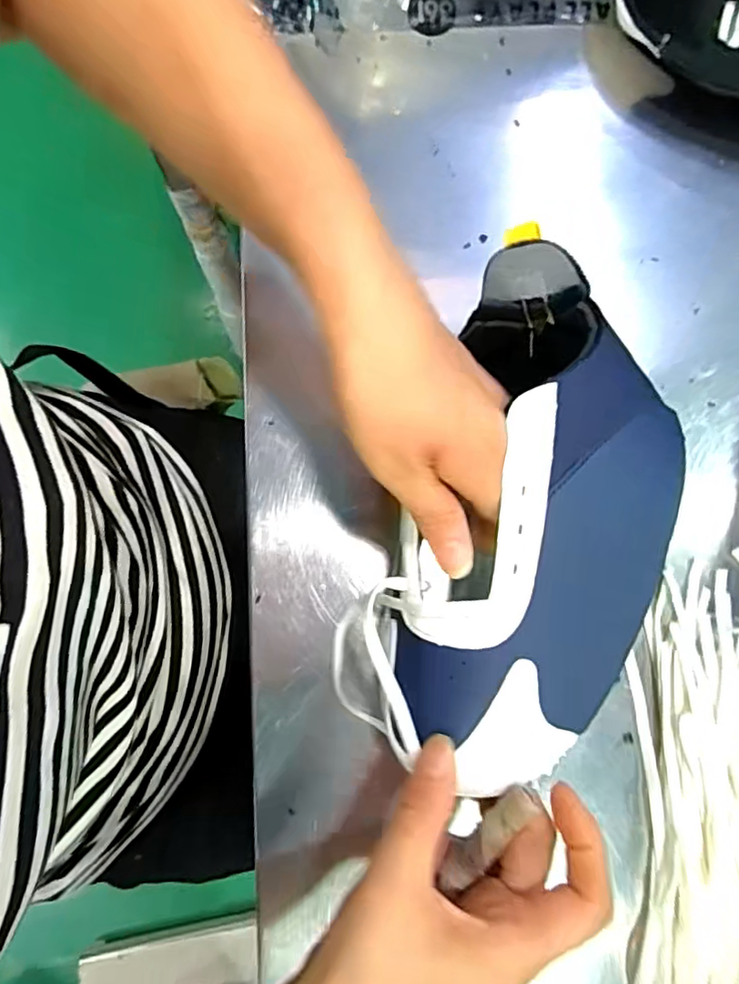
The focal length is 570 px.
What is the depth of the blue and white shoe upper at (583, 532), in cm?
25.9
